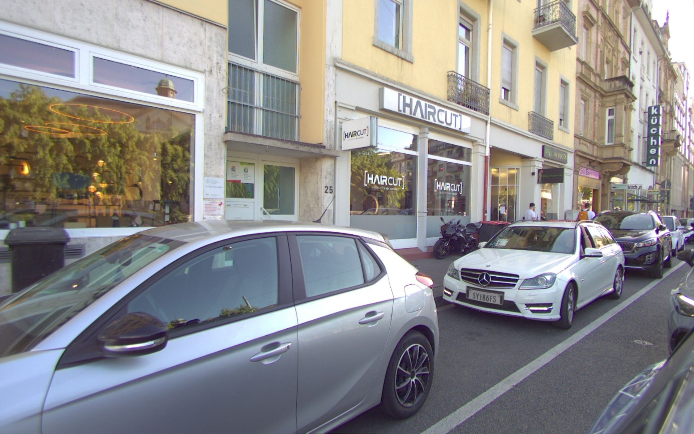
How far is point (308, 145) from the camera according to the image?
7.15 metres

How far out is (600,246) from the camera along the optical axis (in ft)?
18.0

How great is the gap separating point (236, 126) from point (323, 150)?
1.81 metres

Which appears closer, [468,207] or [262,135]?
[262,135]

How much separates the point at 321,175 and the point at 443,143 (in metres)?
6.62

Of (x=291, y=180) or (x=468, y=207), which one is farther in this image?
(x=468, y=207)

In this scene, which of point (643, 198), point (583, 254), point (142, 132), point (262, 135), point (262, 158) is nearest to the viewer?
point (583, 254)

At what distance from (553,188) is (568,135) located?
8.33 ft

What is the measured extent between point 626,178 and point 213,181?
95.9 ft

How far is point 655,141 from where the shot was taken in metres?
28.9

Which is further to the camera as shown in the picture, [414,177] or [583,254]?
[414,177]

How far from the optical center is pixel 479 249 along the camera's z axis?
615 centimetres

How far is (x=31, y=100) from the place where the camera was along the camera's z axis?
25.0 ft

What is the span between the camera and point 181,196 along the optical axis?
280 inches

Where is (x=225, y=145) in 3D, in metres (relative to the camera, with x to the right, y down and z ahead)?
(-2.27, -1.25, 6.98)

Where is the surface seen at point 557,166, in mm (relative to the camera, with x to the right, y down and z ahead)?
(8892, -1832, 14861)

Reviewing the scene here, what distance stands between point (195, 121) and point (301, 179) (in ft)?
9.46

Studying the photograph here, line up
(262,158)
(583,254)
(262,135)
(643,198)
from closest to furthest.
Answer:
(583,254) < (262,135) < (262,158) < (643,198)

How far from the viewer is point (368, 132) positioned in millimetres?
7337

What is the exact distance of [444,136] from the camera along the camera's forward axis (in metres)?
11.0

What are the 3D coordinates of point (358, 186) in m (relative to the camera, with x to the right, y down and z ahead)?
(0.70, -1.10, 15.48)

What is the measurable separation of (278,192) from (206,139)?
3257mm

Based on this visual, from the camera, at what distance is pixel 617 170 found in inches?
877
